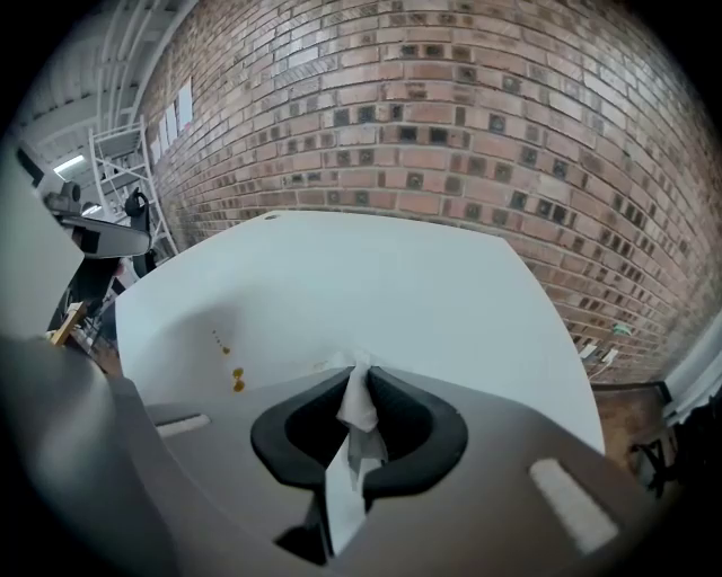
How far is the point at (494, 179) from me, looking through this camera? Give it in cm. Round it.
32 cm
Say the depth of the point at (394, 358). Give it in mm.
134 mm
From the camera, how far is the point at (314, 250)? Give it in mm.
293 mm
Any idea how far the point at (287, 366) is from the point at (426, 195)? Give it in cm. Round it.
49 cm
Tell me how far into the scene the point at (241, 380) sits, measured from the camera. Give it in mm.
109 mm
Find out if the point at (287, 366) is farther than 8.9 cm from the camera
yes
